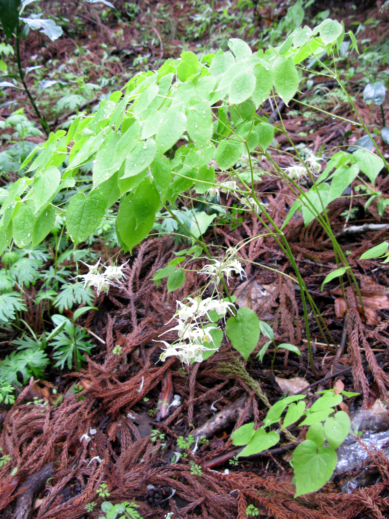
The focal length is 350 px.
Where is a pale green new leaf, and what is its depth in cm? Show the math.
Pixel: (312, 466)
Opposite edges: (302, 494), (320, 447)
Apparent size = √((320 − 302)² + (494 − 447)²) = 50 px
Actual size ≈ 5.9 cm
Depth = focal length × actual size ÷ apparent size = 350 × 5.9 ÷ 50 = 41.3 cm
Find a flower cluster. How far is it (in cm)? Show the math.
Pixel: (193, 328)
Opposite edges: (163, 361), (211, 297)
Apparent size = √((211 − 163)² + (361 − 297)²) = 80 px
Actual size ≈ 9.3 cm
Depth = focal length × actual size ÷ apparent size = 350 × 9.3 ÷ 80 = 40.7 cm
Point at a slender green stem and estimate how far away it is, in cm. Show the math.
Pixel: (25, 84)
Opposite edges: (18, 22), (47, 136)
Apparent size = √((47 − 18)² + (136 − 22)²) = 118 px
Actual size ≈ 32.7 cm
Depth = focal length × actual size ÷ apparent size = 350 × 32.7 ÷ 118 = 97.0 cm
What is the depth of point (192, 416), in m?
0.59
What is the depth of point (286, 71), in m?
0.35
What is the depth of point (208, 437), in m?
0.57
